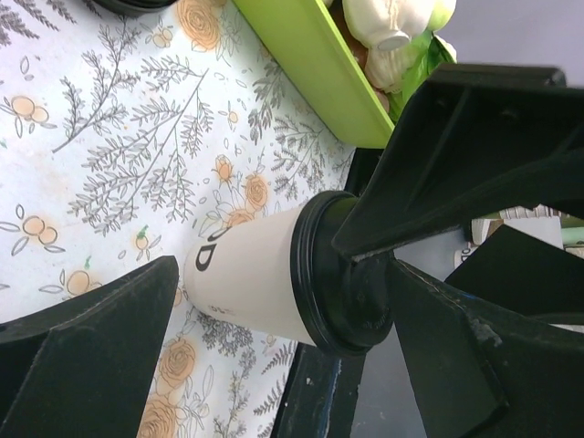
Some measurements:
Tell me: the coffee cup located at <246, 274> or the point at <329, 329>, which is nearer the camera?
the point at <329, 329>
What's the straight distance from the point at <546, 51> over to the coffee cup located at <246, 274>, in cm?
66.1 cm
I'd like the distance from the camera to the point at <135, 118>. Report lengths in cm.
22.7 cm
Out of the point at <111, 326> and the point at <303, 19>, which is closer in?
the point at <111, 326>
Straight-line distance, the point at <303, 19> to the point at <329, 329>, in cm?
24.1 cm
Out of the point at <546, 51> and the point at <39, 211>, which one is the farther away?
the point at <546, 51>
